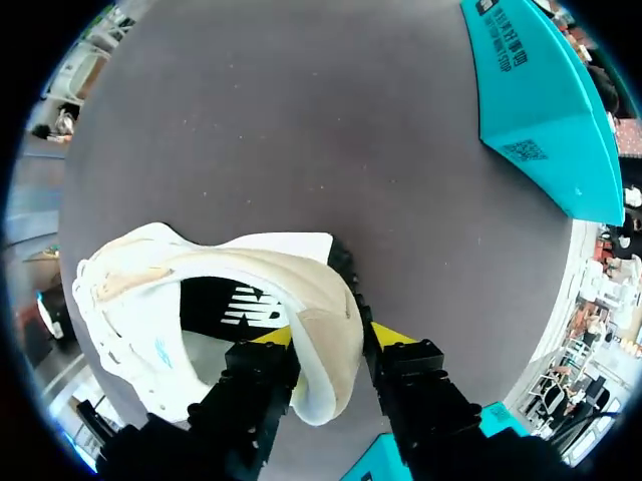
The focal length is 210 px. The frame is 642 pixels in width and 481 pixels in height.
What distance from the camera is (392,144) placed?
0.160m

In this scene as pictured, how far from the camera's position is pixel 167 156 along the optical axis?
0.138 meters

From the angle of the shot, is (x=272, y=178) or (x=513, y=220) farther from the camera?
(x=513, y=220)

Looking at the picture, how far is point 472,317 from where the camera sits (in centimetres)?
19.8

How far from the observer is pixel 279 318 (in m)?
0.132

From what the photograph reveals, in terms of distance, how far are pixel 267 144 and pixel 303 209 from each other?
62 mm

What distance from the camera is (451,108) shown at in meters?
0.158

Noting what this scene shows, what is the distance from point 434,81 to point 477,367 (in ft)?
1.213

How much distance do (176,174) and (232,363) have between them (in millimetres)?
168

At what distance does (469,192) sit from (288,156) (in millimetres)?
172

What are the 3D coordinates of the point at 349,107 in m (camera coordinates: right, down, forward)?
(0.012, -0.117, 0.151)

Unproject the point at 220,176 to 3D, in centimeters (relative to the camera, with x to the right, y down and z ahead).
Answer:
(-9.5, -5.7, 14.9)

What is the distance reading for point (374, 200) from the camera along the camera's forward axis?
6.52 inches

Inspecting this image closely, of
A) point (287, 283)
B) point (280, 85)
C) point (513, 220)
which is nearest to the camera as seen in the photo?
point (287, 283)

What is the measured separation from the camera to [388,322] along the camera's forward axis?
7.28 inches

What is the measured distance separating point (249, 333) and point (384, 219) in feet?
0.445

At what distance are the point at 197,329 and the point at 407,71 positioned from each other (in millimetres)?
297

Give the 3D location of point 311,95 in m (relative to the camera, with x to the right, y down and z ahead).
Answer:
(-0.020, -0.128, 0.146)

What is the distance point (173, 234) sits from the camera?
0.143 m

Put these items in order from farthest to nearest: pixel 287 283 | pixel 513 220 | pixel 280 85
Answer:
pixel 513 220 > pixel 280 85 > pixel 287 283

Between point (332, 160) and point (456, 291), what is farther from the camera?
point (456, 291)

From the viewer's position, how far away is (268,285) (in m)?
0.078

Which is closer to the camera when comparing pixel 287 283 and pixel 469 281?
pixel 287 283
